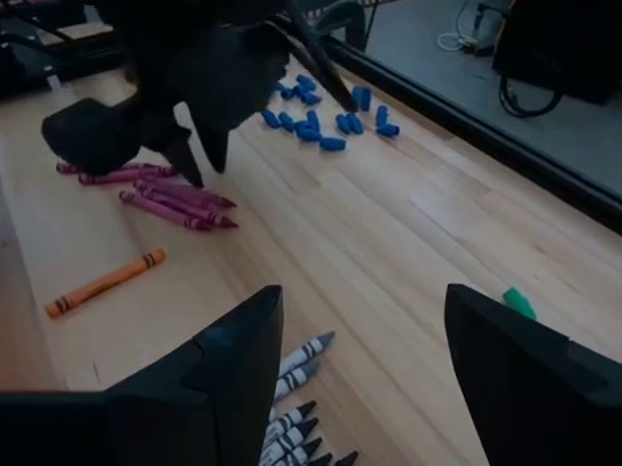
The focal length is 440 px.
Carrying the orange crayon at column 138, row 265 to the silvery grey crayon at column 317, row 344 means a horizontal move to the right in the frame.
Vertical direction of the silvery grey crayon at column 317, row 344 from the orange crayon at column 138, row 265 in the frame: down
